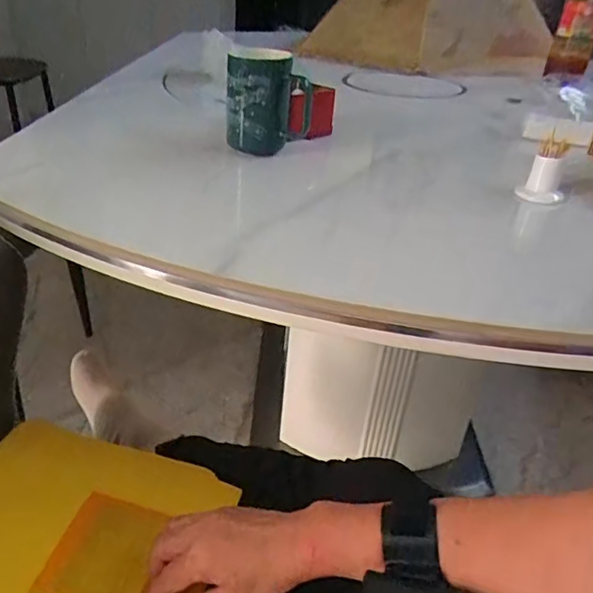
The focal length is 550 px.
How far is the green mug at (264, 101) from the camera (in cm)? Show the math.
Edge pixels: (269, 48), (269, 156)
True span ~ 13.7 cm
Span in pixels = 156 - 48 = 108 px
Depth = focal length * true span / span in pixels = 550 * 13.7 / 108 = 69.8 cm
